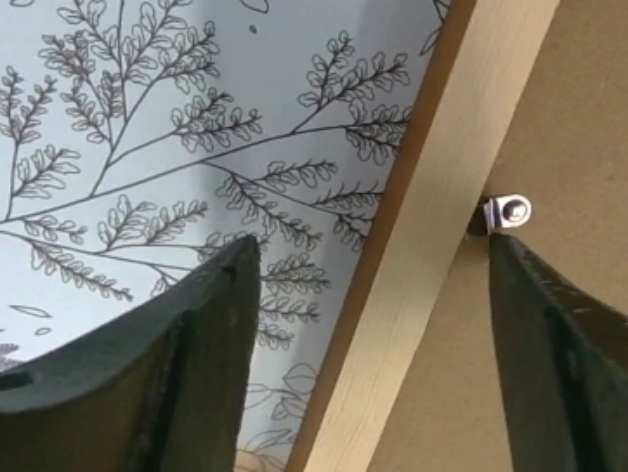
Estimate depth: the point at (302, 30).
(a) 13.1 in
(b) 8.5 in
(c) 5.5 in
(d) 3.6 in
(c) 5.5 in
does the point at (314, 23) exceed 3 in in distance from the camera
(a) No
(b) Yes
(b) Yes
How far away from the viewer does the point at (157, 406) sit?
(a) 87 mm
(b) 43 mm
(a) 87 mm
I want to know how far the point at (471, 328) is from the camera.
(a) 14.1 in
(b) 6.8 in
(b) 6.8 in
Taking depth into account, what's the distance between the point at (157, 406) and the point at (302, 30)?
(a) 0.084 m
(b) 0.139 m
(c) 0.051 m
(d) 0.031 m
(a) 0.084 m
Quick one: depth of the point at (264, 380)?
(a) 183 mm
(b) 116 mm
(a) 183 mm
